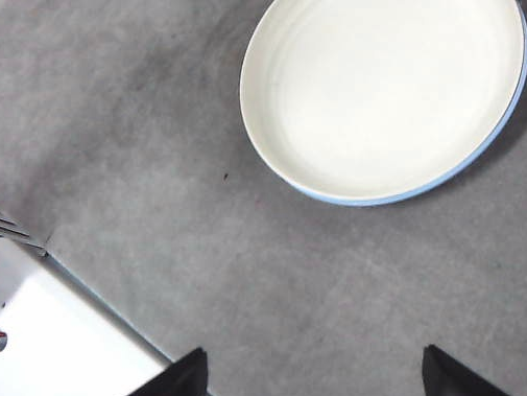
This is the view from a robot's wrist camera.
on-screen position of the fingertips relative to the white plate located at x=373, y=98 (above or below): Below.
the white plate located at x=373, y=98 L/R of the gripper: Right.
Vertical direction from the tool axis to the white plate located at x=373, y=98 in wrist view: Up.
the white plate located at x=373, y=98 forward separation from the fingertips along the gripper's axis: 26.9 centimeters.
